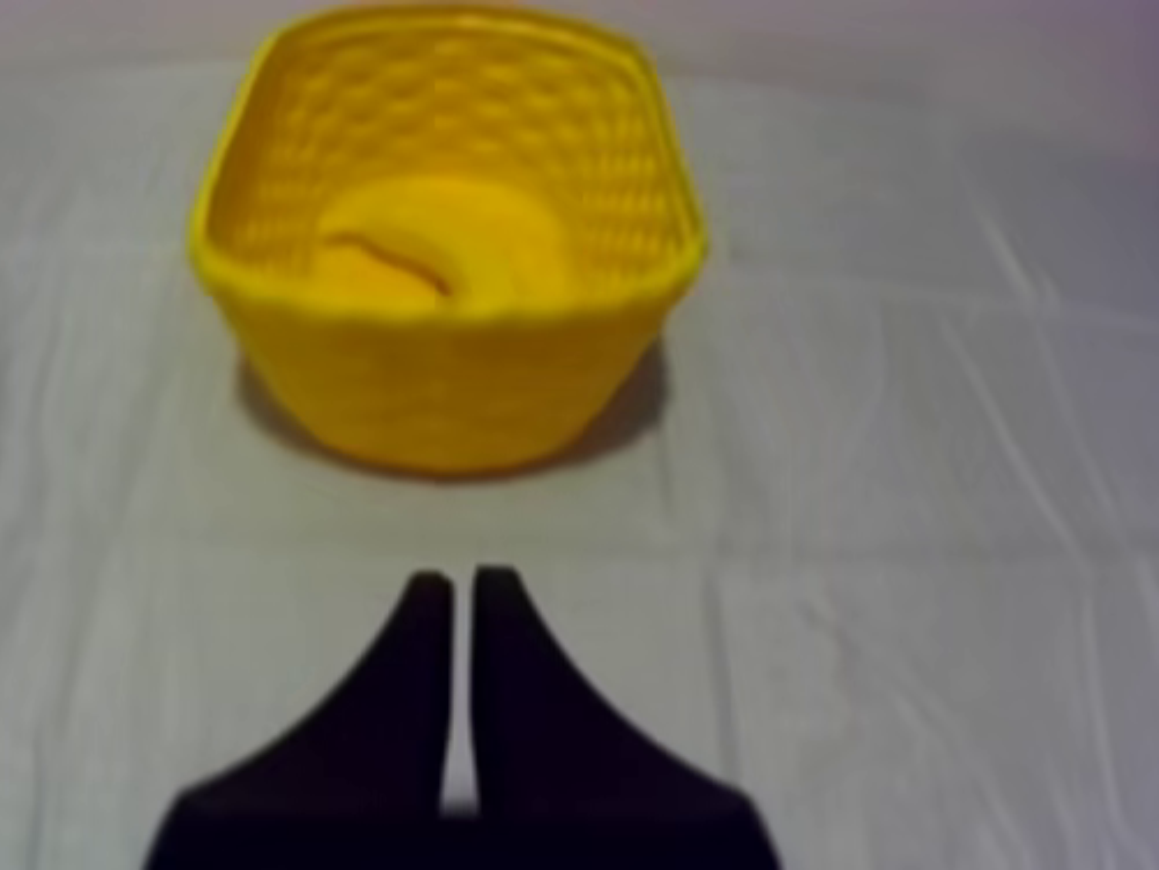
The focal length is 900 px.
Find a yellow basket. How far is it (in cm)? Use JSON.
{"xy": [500, 96], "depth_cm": 43.8}
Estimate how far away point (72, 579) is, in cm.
32.0
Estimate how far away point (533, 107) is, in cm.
43.8
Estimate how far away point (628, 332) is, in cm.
30.3
